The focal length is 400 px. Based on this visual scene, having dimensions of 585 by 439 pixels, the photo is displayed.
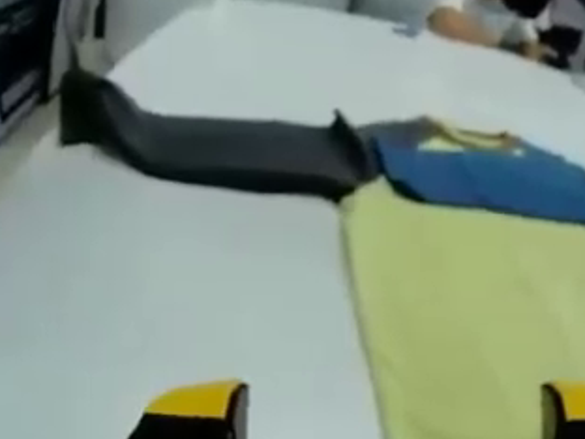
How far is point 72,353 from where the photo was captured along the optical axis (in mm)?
188

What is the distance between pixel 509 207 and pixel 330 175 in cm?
17.1

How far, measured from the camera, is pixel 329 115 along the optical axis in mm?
443

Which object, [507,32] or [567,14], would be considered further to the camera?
[567,14]

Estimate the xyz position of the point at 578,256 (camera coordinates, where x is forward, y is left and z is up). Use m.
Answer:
(0.294, -0.256, -0.035)

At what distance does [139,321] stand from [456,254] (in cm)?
22.5

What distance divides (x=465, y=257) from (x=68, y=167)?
0.34 metres

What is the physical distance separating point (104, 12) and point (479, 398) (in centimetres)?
280.1

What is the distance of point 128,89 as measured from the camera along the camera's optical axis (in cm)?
44.4

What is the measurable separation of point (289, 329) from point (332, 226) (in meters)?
0.10

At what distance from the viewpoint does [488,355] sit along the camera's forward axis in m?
0.21

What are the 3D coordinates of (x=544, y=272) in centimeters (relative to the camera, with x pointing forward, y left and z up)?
(27.2, -20.0, -4.5)

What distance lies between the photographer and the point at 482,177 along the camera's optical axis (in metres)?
0.37

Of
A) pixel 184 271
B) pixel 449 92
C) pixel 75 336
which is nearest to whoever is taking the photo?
pixel 75 336

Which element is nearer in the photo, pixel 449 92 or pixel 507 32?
pixel 449 92

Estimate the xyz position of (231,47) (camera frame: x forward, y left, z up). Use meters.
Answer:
(0.607, 0.111, 0.274)

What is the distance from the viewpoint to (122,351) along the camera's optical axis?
0.641 ft

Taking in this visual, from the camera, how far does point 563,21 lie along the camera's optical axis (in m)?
2.34

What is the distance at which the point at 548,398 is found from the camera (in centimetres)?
8.2

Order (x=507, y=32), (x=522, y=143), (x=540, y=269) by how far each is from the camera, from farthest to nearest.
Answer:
(x=507, y=32)
(x=522, y=143)
(x=540, y=269)

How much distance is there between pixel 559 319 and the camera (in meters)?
0.23

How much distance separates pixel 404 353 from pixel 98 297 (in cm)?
18.4

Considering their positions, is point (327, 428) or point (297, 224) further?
point (297, 224)
